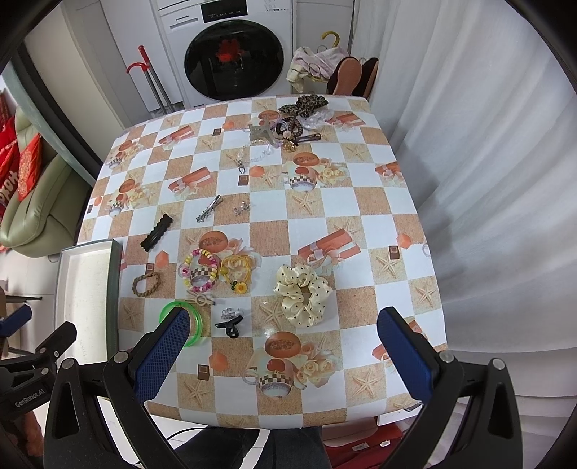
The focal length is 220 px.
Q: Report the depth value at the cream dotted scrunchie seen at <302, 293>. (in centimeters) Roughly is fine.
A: 32 centimeters
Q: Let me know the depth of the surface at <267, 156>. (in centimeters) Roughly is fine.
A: 44 centimeters
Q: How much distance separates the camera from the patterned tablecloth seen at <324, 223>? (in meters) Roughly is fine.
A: 0.38 meters
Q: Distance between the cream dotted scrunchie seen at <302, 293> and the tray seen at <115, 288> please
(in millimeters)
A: 348 millimeters
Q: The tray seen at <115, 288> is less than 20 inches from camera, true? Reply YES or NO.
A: YES
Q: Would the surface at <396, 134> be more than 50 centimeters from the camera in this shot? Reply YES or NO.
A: YES
